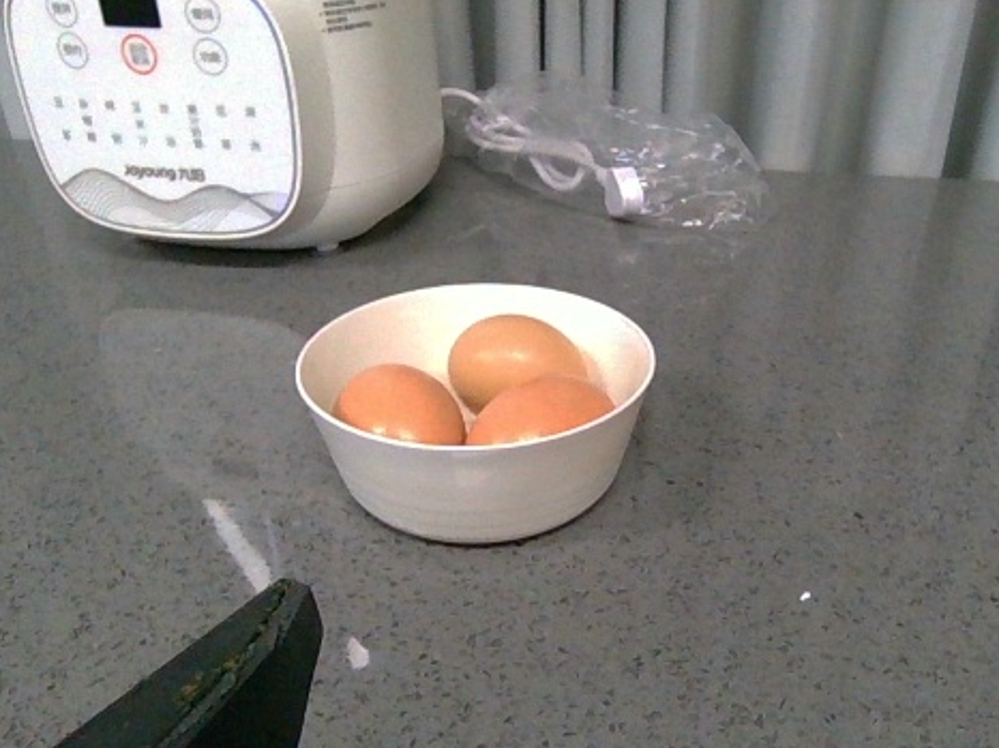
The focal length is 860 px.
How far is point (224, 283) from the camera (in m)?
0.46
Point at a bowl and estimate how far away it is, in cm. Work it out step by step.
Position in the image: (500, 491)
Edges: (311, 413), (637, 413)
Size in pixels = 637 - 311 = 326 px
True size ≈ 9.8 cm
Depth = focal length × true size / size in pixels = 860 × 9.8 / 326 = 25.9 cm
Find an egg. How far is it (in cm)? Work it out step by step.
Position in the image: (391, 399)
Edges: (344, 388), (461, 417)
Size in pixels = √((461 - 344)² + (417 - 388)²) = 121 px
True size ≈ 3.9 cm
Depth = focal length × true size / size in pixels = 860 × 3.9 / 121 = 27.7 cm
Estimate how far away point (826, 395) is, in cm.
36.5
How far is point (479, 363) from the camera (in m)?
0.30
